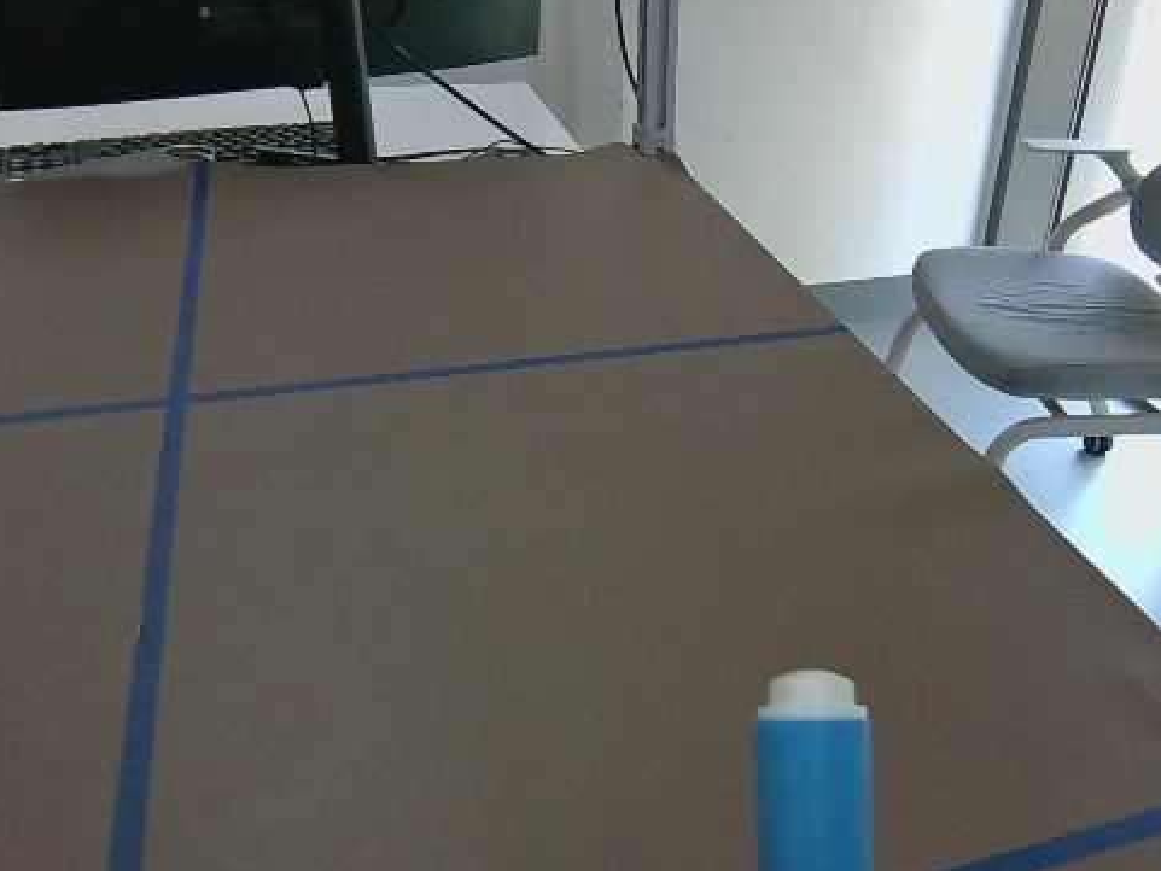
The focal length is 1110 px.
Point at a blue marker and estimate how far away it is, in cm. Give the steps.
Pixel: (812, 729)
Edge pixels: (761, 851), (870, 849)
Size in the image = √((870 - 761)² + (851 - 849)²) = 109 px
Actual size ≈ 1.5 cm
Depth = focal length × actual size / size in the image = 1110 × 1.5 / 109 = 15.3 cm
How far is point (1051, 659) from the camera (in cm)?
46.4
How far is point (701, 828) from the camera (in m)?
0.379
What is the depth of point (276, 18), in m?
1.024
